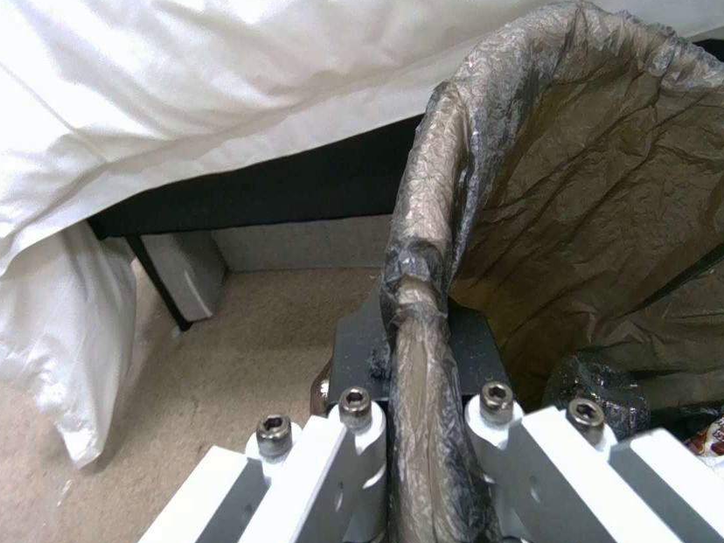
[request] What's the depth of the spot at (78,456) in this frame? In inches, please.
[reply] 23.5 inches
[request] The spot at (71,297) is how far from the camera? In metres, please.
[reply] 0.547 metres
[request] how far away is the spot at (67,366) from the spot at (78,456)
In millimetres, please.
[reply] 111 millimetres
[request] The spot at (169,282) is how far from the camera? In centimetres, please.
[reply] 67.2 centimetres
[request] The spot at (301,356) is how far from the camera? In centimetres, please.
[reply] 66.2 centimetres
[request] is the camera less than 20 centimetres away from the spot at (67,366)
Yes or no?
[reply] No
